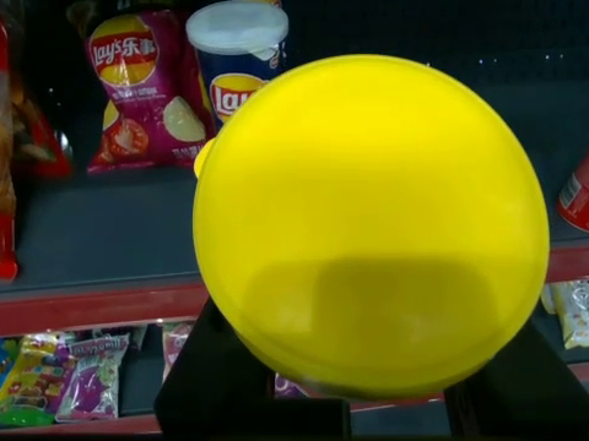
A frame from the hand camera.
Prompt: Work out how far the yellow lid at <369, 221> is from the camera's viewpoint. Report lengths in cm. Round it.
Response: 7cm

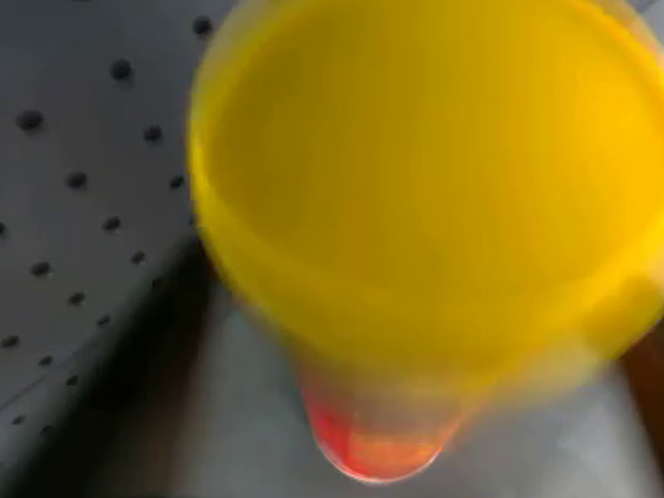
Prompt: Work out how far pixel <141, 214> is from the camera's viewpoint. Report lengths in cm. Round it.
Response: 22cm

